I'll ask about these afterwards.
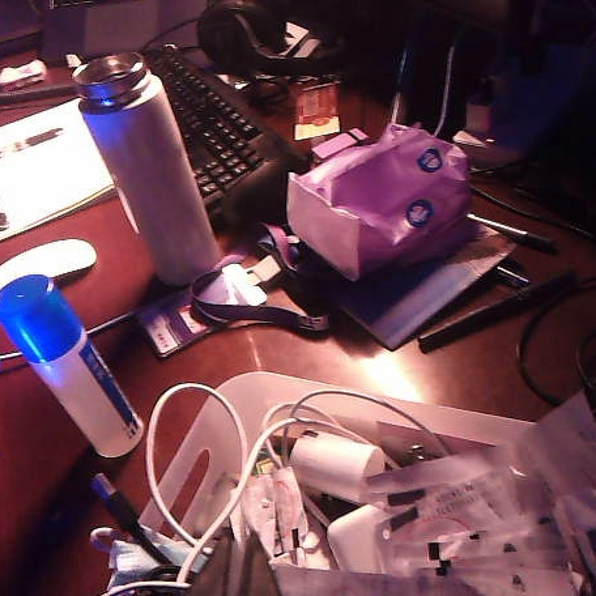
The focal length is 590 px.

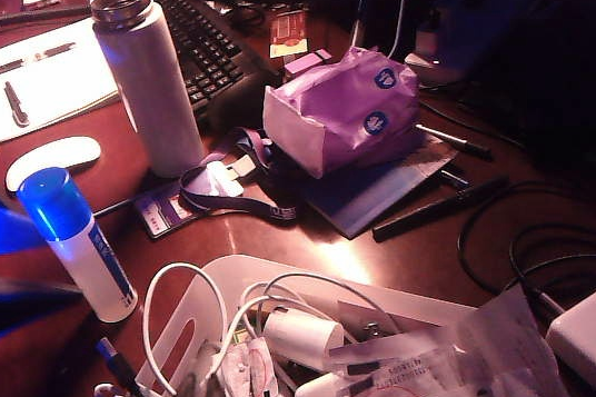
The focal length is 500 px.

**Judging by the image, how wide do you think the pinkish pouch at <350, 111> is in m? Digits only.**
0.105

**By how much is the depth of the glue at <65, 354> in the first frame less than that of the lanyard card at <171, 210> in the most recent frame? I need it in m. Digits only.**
0.161

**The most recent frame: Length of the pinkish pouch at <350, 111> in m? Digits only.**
0.158

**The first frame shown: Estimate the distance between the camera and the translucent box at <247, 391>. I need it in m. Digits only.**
0.356

